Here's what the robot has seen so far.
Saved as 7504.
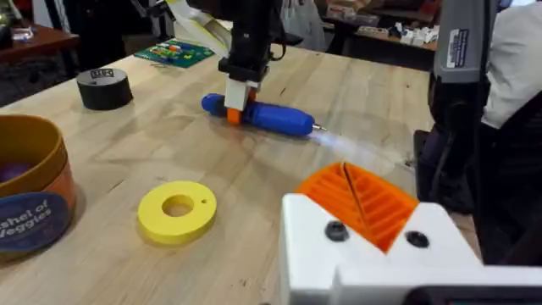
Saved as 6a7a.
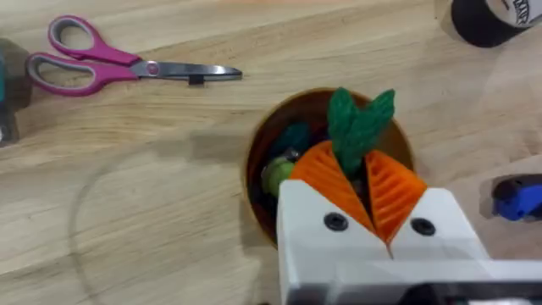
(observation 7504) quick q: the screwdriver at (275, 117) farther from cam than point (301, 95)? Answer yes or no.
no
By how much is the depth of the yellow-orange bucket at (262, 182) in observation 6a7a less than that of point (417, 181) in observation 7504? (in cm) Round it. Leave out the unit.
16
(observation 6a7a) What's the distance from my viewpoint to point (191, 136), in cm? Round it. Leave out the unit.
34
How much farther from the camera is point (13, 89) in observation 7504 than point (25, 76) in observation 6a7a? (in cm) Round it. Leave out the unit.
222
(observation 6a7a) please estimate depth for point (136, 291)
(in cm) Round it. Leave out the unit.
30
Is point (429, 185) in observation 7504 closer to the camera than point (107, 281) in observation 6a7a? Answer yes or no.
no
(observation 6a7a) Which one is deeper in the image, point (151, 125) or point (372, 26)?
point (372, 26)
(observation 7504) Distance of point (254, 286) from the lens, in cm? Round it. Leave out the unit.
31
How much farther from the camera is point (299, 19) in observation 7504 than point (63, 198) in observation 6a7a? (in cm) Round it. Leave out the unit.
117
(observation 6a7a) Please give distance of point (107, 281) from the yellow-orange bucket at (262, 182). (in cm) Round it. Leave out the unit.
18
